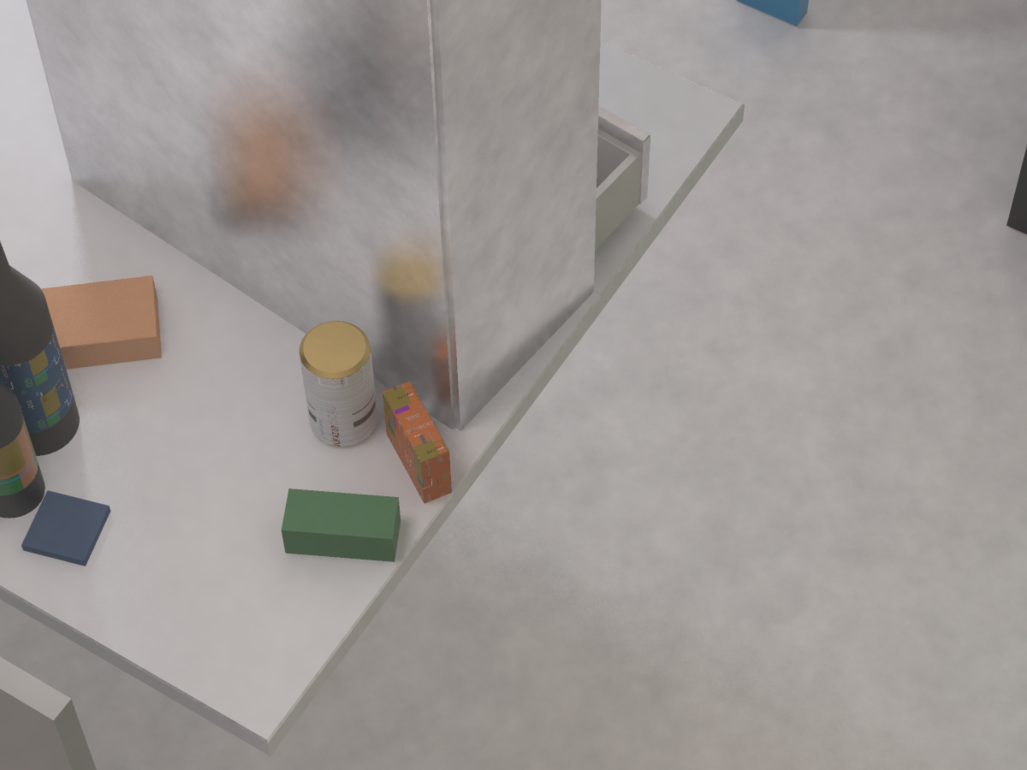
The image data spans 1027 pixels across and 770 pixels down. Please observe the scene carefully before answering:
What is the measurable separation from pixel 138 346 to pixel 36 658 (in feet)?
2.73

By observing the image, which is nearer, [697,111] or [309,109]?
[309,109]

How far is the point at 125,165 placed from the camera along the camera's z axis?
92.67 inches

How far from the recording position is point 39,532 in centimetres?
220.9

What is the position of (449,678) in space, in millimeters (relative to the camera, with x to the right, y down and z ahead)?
(-80, 371, 2987)

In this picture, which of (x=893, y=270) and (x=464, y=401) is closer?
(x=464, y=401)

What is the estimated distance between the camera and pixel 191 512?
2.23 meters

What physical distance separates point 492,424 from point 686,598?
0.84 m

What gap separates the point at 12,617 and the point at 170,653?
962 mm

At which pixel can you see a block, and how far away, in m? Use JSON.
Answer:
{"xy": [341, 524], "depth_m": 2.173}

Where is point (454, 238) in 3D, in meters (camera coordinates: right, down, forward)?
(-0.051, -0.127, 2.042)

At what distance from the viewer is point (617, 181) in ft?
7.68

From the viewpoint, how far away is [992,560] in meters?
3.08

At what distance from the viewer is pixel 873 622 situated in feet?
9.93

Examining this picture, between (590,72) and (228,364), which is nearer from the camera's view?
(590,72)

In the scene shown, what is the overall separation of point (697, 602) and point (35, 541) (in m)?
1.09

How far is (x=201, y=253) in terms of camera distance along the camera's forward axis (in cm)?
237.9

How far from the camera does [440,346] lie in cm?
217.7
